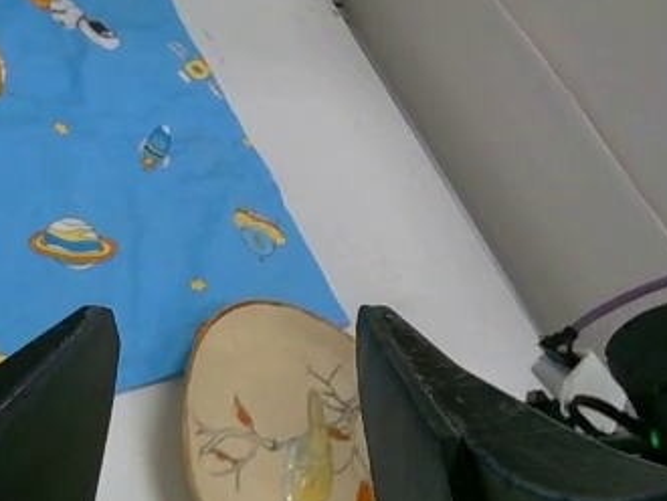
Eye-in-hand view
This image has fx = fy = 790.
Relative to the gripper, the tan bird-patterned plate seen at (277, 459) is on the right.
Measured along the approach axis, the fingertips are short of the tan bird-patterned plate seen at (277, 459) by 113 millimetres.
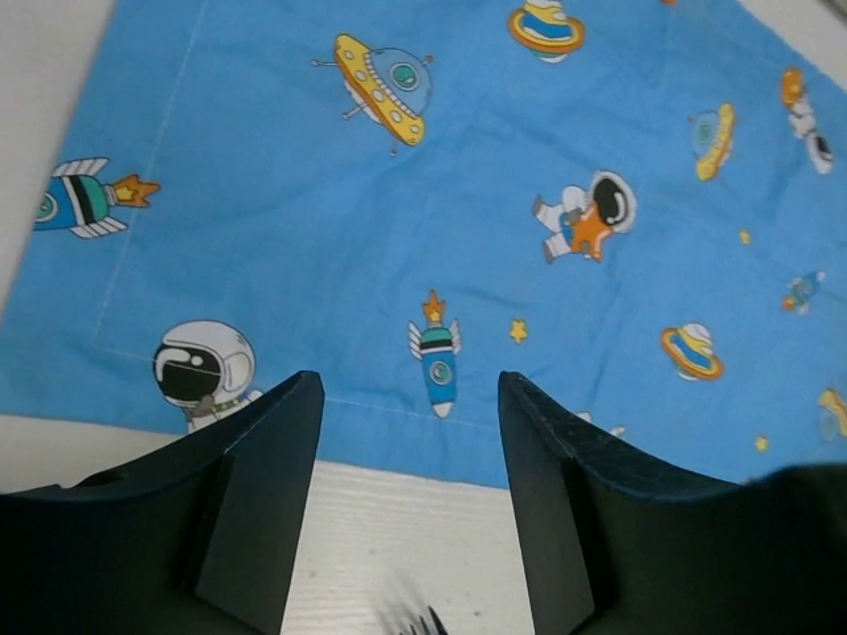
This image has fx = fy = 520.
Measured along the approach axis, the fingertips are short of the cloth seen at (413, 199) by 116 millimetres.
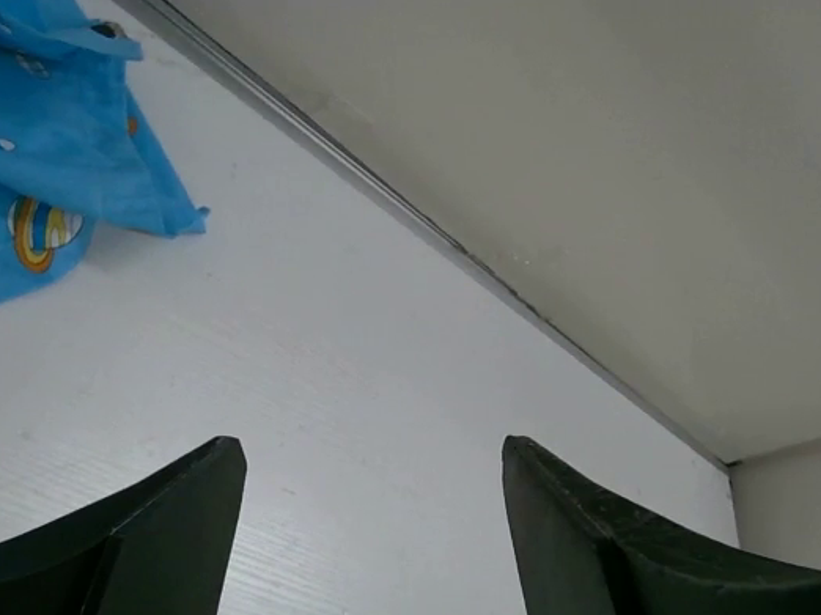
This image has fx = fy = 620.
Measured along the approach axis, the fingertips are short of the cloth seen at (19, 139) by 215 millimetres.
